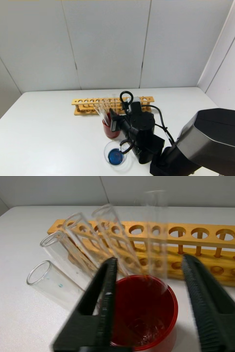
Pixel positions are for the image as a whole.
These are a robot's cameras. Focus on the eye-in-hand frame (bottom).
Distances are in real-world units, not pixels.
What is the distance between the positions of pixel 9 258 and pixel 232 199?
525 millimetres

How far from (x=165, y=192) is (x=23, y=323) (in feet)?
1.284

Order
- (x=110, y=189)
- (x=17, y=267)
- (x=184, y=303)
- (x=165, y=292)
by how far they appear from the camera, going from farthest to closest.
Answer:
1. (x=110, y=189)
2. (x=17, y=267)
3. (x=184, y=303)
4. (x=165, y=292)

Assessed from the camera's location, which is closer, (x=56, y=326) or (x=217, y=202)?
(x=56, y=326)

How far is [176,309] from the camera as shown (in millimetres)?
158

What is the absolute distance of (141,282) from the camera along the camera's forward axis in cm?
19.5

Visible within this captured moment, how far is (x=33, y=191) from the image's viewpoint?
0.580 meters

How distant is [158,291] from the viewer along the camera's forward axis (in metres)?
0.189

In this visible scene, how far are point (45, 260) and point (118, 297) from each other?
22.4 cm

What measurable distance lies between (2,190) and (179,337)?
27.43 inches

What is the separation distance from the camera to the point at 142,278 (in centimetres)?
19.2

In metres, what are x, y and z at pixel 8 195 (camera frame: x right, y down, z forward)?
(-0.365, -0.228, 0.638)

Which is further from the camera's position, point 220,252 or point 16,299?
point 16,299

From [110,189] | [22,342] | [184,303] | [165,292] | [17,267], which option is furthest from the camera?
[110,189]

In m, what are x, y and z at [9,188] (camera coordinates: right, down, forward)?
(-0.344, -0.241, 0.607)

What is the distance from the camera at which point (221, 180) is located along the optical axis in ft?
1.129

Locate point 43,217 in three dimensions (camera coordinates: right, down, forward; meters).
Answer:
(-0.218, -0.137, 0.554)

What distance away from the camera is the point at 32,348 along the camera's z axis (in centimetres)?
26.5

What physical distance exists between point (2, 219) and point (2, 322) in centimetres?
42.2

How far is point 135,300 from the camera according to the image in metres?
0.210

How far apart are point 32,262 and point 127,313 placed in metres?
0.286

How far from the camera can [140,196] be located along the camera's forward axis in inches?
17.72
